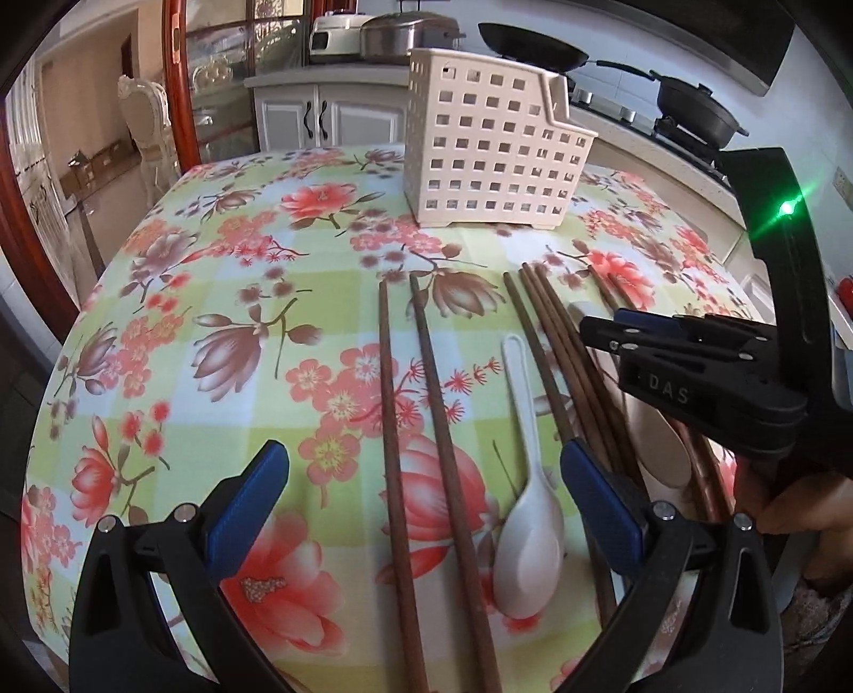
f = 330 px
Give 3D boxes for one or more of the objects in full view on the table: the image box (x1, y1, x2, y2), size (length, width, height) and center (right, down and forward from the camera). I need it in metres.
1. white plastic spoon: [493, 335, 564, 619], [0.153, 0.028, 0.021], [0.044, 0.051, 0.142] m

